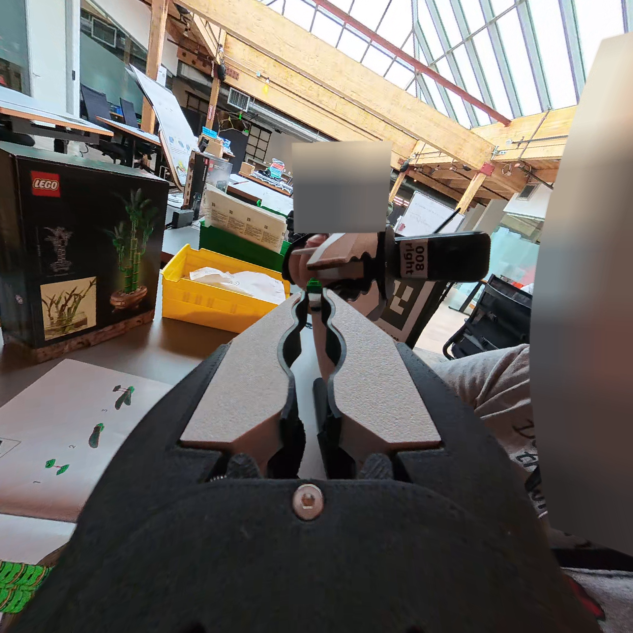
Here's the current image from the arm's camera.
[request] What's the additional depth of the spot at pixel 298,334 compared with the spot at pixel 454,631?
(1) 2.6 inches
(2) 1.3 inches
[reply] (1)
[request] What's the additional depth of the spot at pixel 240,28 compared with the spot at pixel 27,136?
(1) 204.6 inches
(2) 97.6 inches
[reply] (2)
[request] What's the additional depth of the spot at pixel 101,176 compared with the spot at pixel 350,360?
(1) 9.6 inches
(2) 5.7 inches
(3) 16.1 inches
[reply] (1)
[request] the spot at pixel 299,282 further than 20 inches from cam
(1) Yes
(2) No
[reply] (2)
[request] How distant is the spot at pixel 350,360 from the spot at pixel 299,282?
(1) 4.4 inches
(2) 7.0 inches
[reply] (2)
